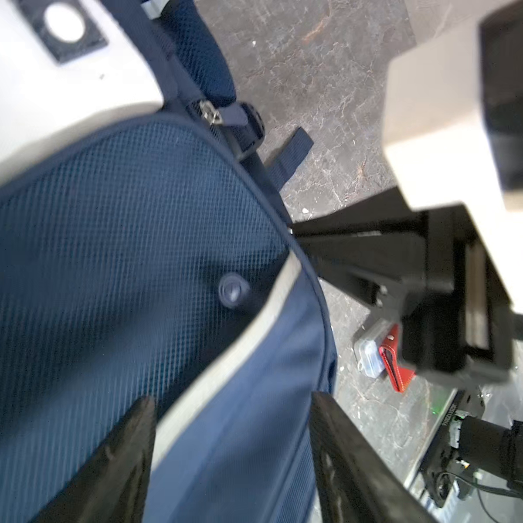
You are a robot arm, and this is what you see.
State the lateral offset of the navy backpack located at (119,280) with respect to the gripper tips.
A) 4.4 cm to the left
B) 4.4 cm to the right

A

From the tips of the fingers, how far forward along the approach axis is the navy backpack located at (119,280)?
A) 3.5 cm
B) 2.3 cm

A

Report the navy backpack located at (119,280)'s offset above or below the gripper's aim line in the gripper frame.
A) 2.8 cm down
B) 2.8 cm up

B

